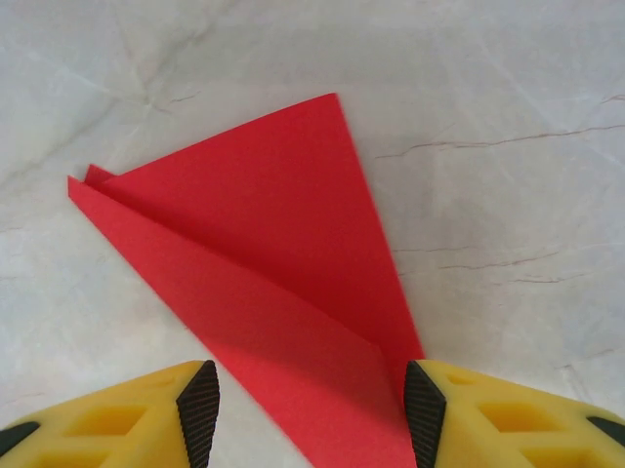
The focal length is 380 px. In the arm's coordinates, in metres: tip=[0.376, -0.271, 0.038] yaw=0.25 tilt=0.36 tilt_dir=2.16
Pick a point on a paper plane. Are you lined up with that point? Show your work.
Paper plane: pixel (283, 263)
Going straight down, the gripper lands at: (317, 351)
Error right in the image ≈ -0.009 m
Error up in the image ≈ 0.026 m
Image right, in the arm's axes = (cos(yaw), sin(yaw)) = (cos(0.25), sin(0.25)) = (0.969, 0.247)
Image up, in the arm's axes = (-sin(yaw), cos(yaw)) = (-0.247, 0.969)
Move = error right × image right + error up × image up = -0.009 × (0.969, 0.247) + 0.026 × (-0.247, 0.969) = (-0.015, 0.023) m
Target = tip + move = (0.376, -0.271) + (-0.015, 0.023) = (0.361, -0.248) m
Length of the move = √((-0.015)² + 0.023²) = 0.027 m
Lined up (within 0.02 m)? 0.027 ≥ 0.02, so no
